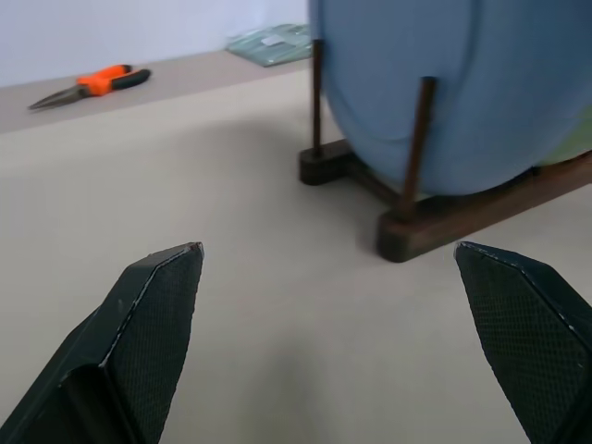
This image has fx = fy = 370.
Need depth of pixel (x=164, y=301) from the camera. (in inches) It's about 3.0 inches away.
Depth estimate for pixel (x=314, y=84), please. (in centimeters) I'd say 23.6 centimeters.
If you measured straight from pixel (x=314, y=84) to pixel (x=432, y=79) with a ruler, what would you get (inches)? They're about 3.9 inches apart.
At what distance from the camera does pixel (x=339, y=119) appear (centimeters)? The depth is 23.7 centimeters.
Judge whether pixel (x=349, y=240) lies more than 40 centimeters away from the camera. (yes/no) No.
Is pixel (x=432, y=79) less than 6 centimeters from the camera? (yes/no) No.
